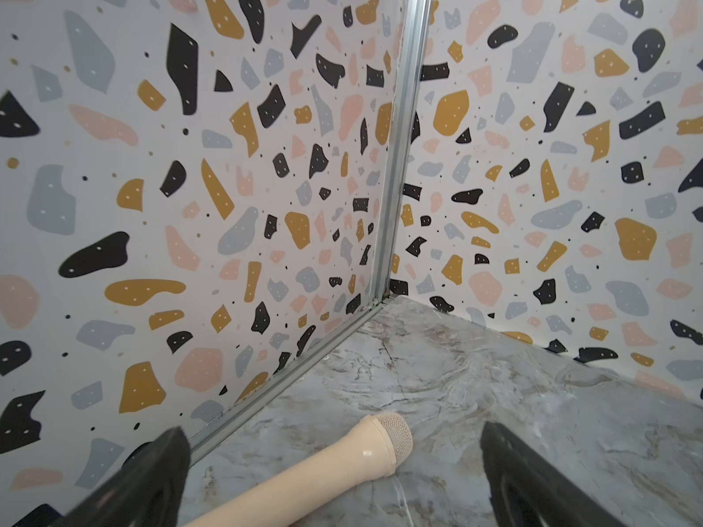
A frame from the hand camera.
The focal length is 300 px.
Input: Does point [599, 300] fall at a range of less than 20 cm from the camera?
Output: No.
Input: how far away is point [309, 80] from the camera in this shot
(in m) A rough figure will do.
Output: Roughly 0.37 m from the viewpoint.
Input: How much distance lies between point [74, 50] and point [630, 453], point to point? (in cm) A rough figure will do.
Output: Roughly 60 cm.
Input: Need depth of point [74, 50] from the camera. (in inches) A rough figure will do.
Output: Estimated at 7 in.
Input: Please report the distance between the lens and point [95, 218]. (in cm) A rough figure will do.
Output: 22 cm or so.
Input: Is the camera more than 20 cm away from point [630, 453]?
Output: Yes.
